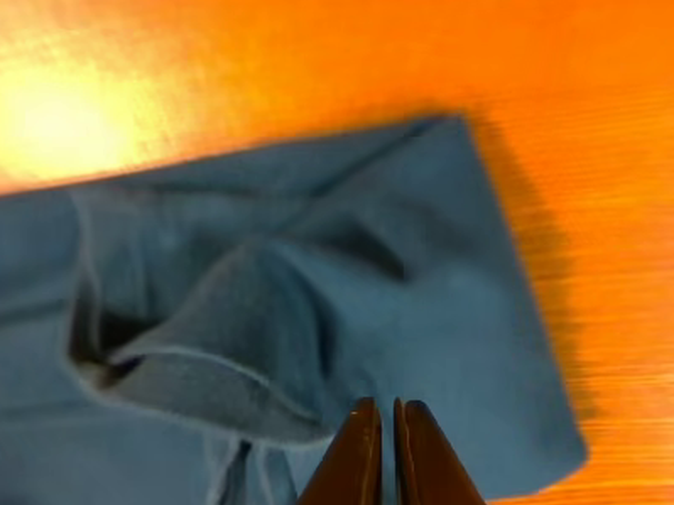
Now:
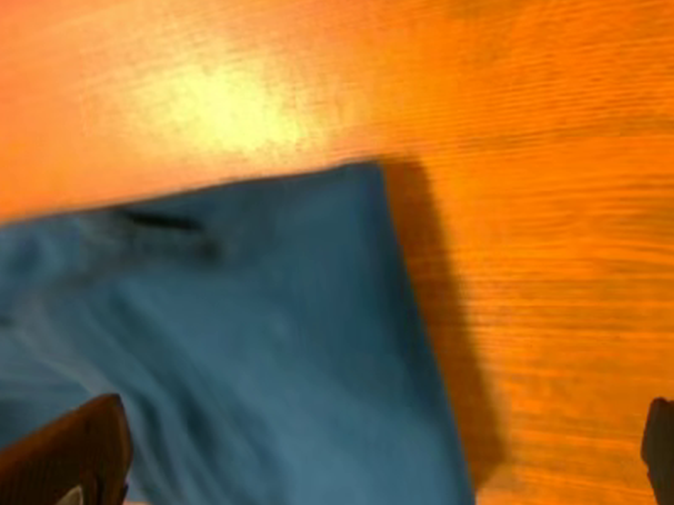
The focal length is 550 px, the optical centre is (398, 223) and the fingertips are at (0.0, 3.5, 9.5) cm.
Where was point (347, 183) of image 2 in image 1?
[441, 135]
